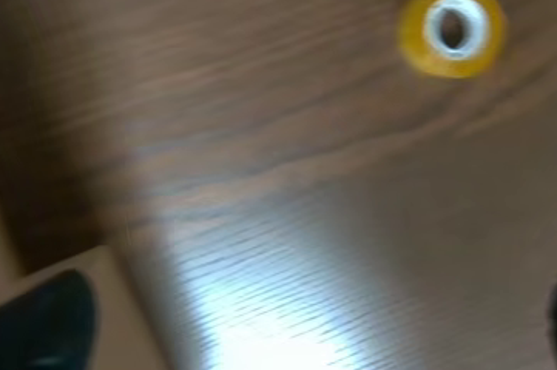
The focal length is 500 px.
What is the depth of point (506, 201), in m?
0.316
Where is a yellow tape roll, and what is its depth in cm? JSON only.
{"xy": [448, 57], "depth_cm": 28.3}
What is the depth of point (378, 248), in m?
0.306
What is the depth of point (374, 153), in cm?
29.9
